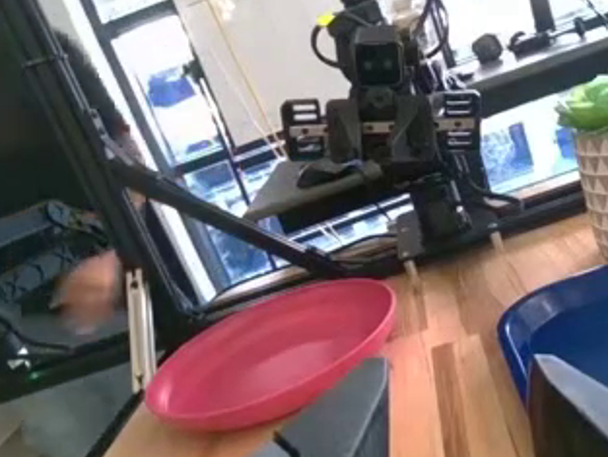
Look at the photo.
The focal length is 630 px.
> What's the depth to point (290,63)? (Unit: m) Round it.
3.22m
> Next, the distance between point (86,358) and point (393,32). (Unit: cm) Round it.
59cm
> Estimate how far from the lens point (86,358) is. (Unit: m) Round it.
0.88m
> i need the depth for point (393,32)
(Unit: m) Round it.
0.58m
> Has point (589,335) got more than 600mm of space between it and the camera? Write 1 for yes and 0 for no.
0
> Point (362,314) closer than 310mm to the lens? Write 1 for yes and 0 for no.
0
